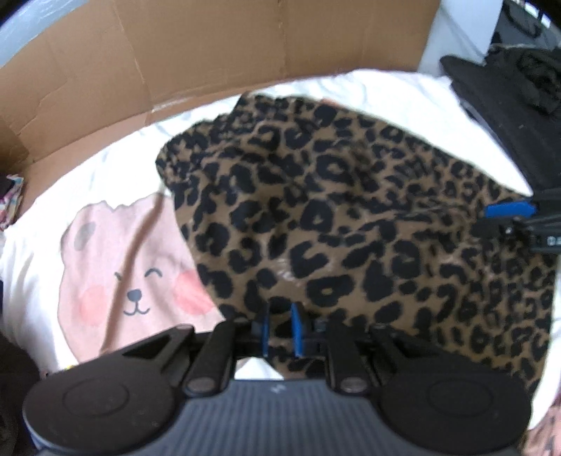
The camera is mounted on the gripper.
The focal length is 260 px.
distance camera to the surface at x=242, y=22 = 22.8 cm.
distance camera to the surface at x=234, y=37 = 24.4 cm.
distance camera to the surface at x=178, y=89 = 29.4 cm.
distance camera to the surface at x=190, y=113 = 27.1 cm.
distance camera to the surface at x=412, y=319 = 14.0 cm.
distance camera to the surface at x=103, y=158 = 23.3 cm.
